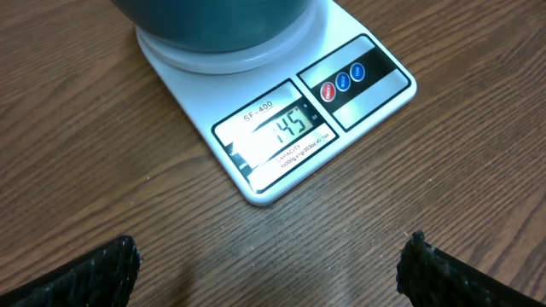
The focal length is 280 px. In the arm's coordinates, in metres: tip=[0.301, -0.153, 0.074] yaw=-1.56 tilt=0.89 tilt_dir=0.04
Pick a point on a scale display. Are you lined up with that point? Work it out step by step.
Scale display: at (286, 129)
Spot straight below the gripper: (276, 265)
Offset right in the picture ≈ 0.007 m
Offset up in the picture ≈ 0.084 m
Picture right, in the arm's axes = (cos(yaw), sin(yaw)) = (cos(-1.56), sin(-1.56)) = (0.011, -1.000)
Picture up, in the arm's axes = (-sin(yaw), cos(yaw)) = (1.000, 0.011)
Move = offset right × picture right + offset up × picture up = 0.007 × (0.011, -1.000) + 0.084 × (1.000, 0.011) = (0.084, -0.006) m
Target = tip + move = (0.301, -0.153) + (0.084, -0.006) = (0.385, -0.159) m
Length of the move = √(0.084² + (-0.006)²) = 0.084 m
Lined up (within 0.02 m)? 0.084 ≥ 0.02, so no
